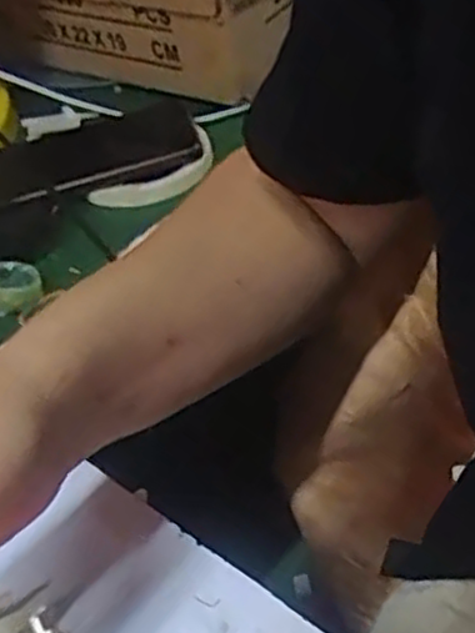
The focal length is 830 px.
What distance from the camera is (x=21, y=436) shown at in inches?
10.73

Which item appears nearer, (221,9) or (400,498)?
(221,9)

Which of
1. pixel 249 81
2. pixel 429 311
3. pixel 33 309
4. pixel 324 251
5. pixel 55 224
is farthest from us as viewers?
pixel 429 311

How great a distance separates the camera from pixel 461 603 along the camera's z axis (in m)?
0.411

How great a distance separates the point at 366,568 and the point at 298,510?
0.369ft

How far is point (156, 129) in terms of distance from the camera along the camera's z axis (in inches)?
24.99

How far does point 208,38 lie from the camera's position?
0.641 meters

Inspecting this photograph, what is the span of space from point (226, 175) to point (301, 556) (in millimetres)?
828

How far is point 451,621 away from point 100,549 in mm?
183

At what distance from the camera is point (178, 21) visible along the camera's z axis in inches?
25.32

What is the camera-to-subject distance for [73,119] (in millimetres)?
698

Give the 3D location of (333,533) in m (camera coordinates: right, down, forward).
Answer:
(0.117, 0.267, 0.991)

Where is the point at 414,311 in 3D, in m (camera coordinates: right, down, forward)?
(0.201, -0.005, 0.936)

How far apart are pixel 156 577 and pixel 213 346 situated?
0.374 feet

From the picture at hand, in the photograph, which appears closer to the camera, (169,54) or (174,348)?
(174,348)

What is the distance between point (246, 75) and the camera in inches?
25.68

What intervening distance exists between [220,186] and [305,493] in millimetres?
655

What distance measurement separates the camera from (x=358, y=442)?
0.975 m

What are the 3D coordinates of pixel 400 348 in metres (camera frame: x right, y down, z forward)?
(0.185, 0.037, 0.931)

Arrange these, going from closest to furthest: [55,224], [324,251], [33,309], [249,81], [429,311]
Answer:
[324,251] → [33,309] → [55,224] → [249,81] → [429,311]

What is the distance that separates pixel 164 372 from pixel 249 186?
0.356 ft

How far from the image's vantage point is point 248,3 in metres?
0.636
